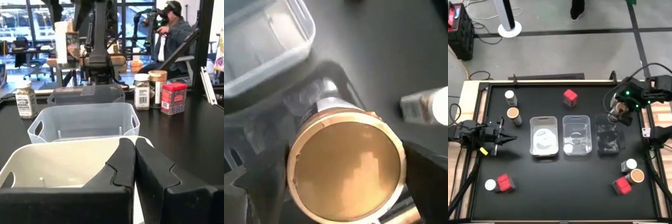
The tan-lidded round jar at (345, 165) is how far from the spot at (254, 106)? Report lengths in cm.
28.6 cm.
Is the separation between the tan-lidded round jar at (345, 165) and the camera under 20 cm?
Yep.
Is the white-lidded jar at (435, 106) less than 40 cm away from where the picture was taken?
Yep.
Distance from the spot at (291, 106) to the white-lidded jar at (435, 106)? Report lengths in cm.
21.8 cm.
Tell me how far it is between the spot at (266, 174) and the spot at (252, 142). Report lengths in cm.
29.0 cm.
